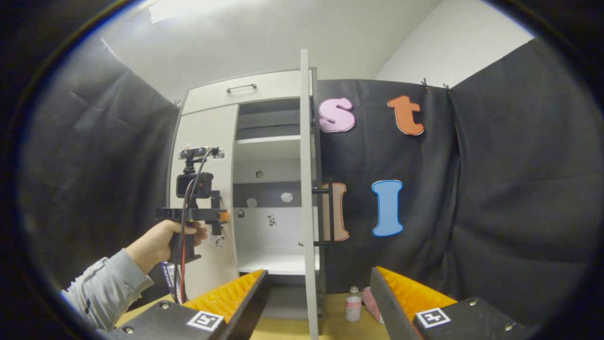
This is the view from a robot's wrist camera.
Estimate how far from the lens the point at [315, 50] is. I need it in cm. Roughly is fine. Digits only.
211
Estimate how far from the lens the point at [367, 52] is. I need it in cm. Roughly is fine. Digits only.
213
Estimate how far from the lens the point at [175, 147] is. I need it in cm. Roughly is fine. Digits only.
59
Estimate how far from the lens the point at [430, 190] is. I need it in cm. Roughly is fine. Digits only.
83
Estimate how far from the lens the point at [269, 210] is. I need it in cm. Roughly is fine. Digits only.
85
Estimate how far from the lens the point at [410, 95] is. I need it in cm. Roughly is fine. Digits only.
96
